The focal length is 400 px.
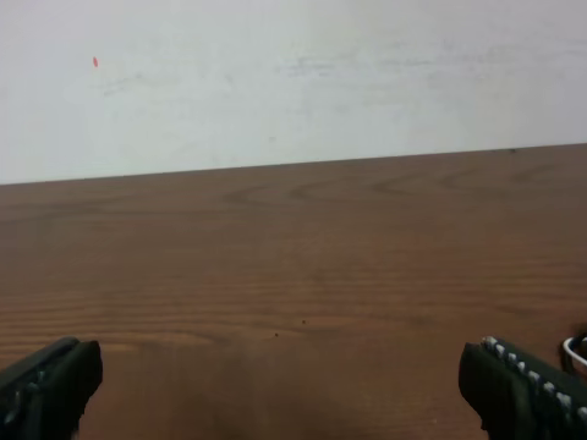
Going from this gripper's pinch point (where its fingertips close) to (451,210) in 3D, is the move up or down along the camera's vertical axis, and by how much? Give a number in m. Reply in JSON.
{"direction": "up", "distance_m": 0.045}

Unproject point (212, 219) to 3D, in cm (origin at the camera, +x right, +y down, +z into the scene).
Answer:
(-10.0, -0.1, 48.7)

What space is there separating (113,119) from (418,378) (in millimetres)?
514

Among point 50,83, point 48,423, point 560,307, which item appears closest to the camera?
point 48,423

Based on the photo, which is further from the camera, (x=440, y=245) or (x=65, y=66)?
(x=65, y=66)

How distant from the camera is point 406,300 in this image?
35.4cm

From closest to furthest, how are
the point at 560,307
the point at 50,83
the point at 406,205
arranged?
the point at 560,307 < the point at 406,205 < the point at 50,83

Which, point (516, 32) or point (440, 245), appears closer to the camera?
point (440, 245)

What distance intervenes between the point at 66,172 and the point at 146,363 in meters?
0.414

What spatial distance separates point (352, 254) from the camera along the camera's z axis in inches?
16.35

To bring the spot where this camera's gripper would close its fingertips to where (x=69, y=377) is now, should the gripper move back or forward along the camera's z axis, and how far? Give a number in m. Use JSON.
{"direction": "back", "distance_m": 0.018}

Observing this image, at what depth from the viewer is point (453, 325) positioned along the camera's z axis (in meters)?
0.326

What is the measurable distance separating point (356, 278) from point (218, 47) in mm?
361

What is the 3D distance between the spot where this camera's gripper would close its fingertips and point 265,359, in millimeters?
220

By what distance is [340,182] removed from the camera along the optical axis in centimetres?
55.8

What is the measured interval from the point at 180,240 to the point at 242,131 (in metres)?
0.214

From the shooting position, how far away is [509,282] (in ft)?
1.207

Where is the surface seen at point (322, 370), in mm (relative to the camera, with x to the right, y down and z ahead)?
(21, 111, 292)

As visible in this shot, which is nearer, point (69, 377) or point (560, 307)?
point (69, 377)

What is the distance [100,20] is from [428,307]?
1.697 ft

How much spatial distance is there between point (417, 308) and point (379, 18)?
394mm

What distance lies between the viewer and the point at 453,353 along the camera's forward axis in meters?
0.301

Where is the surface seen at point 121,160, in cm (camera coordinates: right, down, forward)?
(-26.0, -9.0, 59.2)

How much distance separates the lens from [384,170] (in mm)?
588

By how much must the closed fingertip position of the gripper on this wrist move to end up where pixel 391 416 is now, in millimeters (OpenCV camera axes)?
(68, 95, 165)

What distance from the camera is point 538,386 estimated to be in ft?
0.231

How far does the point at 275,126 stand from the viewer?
0.590 meters
